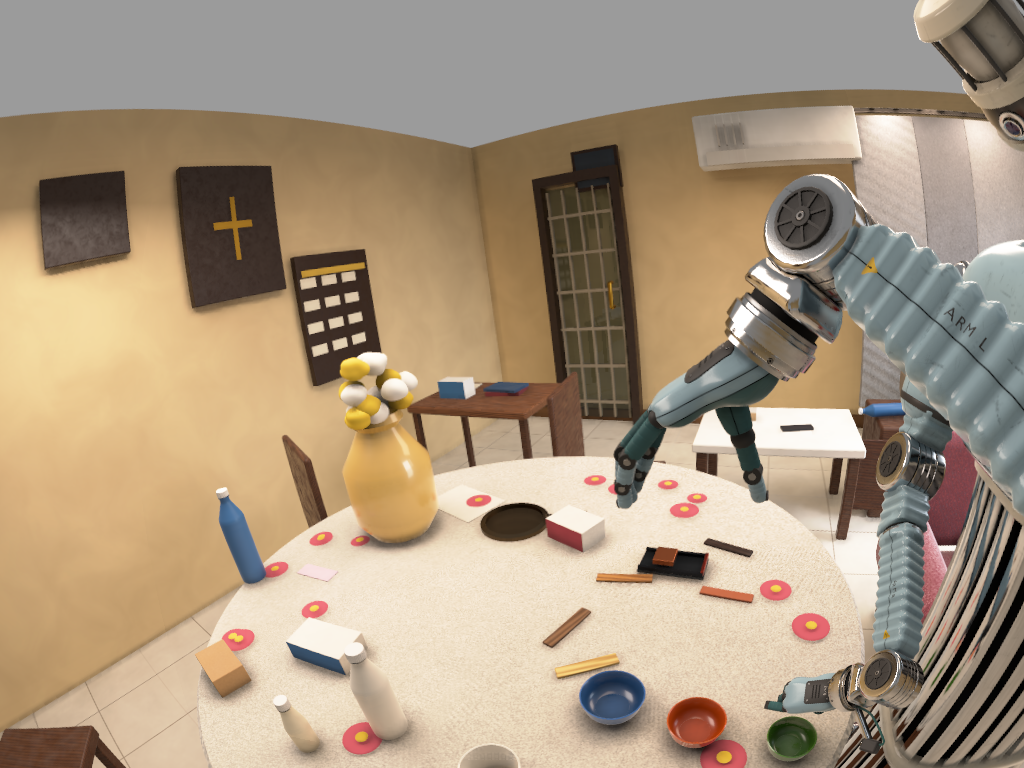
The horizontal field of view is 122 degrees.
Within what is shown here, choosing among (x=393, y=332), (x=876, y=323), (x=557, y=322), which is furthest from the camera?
(x=557, y=322)

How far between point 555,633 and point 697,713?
13.43 inches

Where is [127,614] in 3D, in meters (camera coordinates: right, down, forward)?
(-1.950, 1.169, 1.677)

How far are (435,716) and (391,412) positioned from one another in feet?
2.616

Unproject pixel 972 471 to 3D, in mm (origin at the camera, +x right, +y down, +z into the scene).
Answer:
(1633, 310, 1120)

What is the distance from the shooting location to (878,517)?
2055mm

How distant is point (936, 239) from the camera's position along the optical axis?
235.5 cm

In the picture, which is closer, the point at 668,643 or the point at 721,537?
the point at 668,643

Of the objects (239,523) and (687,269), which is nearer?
(239,523)

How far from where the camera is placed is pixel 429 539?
1.306 meters

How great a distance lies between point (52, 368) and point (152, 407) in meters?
0.577

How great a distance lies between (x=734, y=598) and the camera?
869mm

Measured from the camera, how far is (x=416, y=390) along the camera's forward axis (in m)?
3.711

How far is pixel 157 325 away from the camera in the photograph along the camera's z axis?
193.6 cm

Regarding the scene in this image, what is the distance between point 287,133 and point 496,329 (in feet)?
8.961

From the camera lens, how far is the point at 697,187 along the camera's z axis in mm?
3400

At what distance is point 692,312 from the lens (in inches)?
146.48

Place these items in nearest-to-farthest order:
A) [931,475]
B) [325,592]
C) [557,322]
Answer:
[931,475] → [325,592] → [557,322]

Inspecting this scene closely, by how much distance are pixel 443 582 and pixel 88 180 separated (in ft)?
7.643

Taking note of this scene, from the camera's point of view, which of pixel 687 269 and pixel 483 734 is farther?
pixel 687 269

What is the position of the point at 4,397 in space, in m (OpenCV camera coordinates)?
(-2.193, 0.058, 1.232)

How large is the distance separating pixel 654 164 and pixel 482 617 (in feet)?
11.955

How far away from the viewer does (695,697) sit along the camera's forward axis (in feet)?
2.029
